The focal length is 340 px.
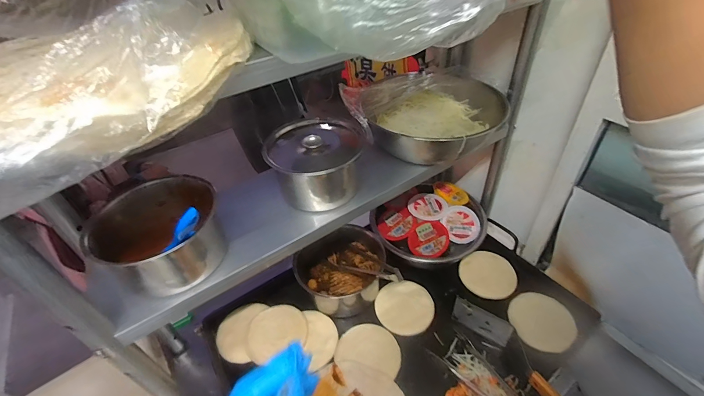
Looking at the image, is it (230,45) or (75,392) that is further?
(75,392)

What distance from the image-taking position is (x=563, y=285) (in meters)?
0.755

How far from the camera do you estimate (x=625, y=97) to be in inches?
8.84

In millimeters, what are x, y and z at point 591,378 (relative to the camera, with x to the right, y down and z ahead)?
(602, 452, 836)

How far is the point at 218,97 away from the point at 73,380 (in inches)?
27.96

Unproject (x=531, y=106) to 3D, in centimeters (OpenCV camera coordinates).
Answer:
(36.3, -18.4, 66.3)

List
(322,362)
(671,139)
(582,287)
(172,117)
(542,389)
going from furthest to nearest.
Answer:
(582,287) → (322,362) → (542,389) → (172,117) → (671,139)

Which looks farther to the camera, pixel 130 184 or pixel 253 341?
pixel 130 184

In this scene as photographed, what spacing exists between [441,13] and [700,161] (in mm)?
182

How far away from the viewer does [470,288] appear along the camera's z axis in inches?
29.73

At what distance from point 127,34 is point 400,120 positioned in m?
0.510

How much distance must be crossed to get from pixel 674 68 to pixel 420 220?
1.975 ft

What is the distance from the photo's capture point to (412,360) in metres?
0.661

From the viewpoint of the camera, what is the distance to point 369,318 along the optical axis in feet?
2.369

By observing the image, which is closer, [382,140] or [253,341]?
[382,140]

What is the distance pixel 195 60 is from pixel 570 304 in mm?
798

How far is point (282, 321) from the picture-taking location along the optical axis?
705mm

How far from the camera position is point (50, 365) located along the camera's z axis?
731mm

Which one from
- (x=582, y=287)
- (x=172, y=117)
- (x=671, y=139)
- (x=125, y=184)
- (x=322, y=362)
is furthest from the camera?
(x=125, y=184)

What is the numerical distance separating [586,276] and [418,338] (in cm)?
38.1

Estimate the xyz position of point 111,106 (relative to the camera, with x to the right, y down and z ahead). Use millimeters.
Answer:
(-177, -68, 251)

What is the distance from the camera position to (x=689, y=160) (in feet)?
0.663

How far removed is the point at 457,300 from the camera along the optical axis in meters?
0.690
